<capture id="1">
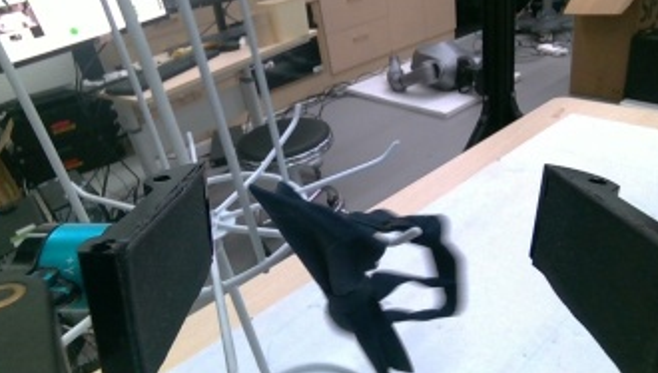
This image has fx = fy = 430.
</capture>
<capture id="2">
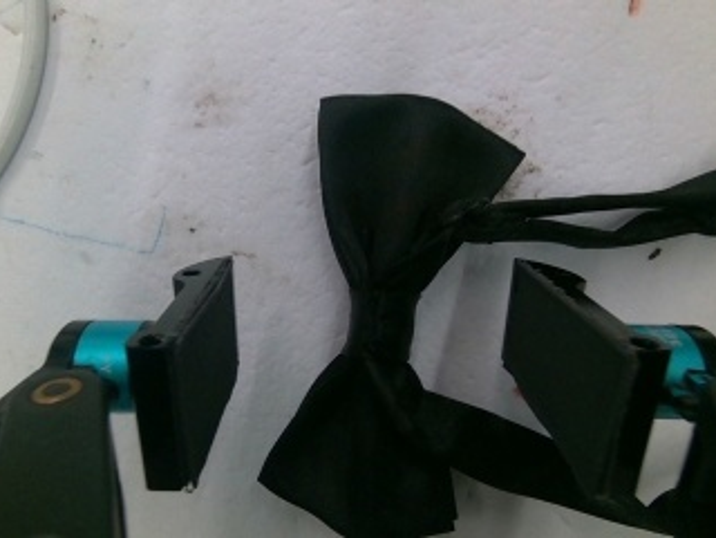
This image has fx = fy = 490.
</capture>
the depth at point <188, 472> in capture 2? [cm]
7
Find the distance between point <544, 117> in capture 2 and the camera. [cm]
12
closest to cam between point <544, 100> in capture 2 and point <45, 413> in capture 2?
point <45, 413> in capture 2
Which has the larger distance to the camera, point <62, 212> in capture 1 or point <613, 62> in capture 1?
point <613, 62> in capture 1
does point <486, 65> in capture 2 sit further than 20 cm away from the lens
Nope.
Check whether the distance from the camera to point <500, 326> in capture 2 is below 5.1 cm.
Nope.
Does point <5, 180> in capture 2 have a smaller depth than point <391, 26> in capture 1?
Yep.
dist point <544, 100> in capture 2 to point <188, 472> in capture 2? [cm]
11
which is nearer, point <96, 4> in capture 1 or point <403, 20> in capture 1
point <96, 4> in capture 1
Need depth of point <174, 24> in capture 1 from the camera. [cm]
227
